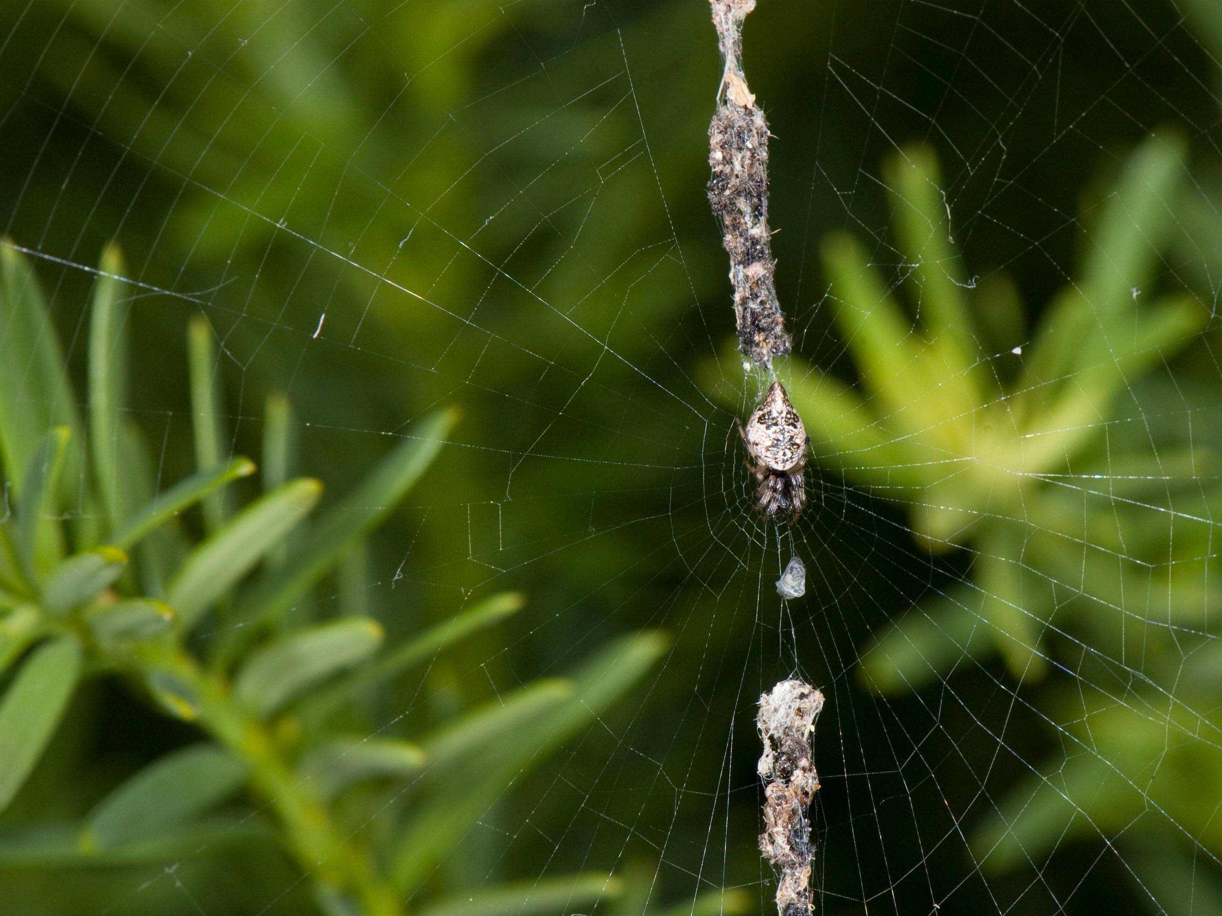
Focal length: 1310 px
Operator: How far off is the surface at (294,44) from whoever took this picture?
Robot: Approx. 9.7 centimeters.
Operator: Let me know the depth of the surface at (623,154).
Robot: Approx. 10.5 centimeters.
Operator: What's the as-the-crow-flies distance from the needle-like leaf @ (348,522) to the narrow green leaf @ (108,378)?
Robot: Approx. 1.6 centimeters.
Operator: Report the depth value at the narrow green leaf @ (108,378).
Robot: Approx. 7.5 centimeters.
